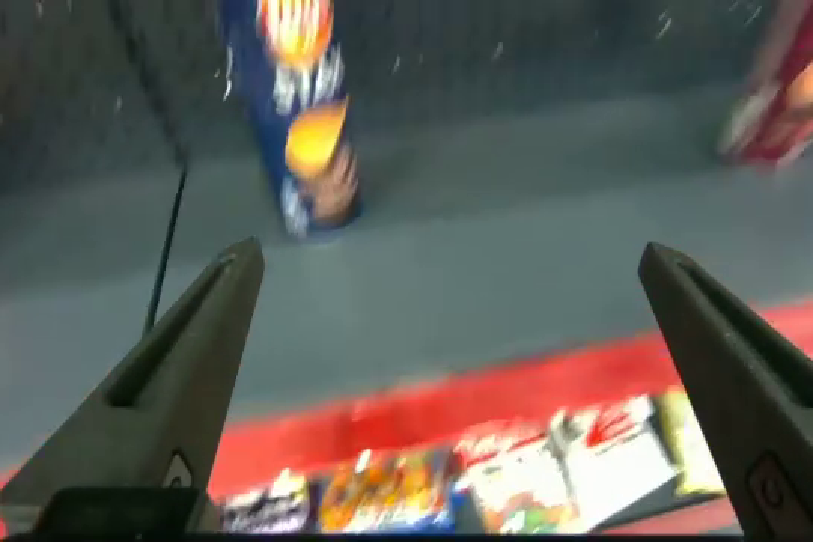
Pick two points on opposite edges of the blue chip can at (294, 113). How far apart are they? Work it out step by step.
Physical size ≈ 6.3 cm
Endpoints: (250, 120), (346, 107)
Apparent size = sqrt((346 - 250)^2 + (120 - 107)^2) = 97 px
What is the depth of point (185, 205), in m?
0.418
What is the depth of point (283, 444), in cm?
27.6
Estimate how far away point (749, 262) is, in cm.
33.4
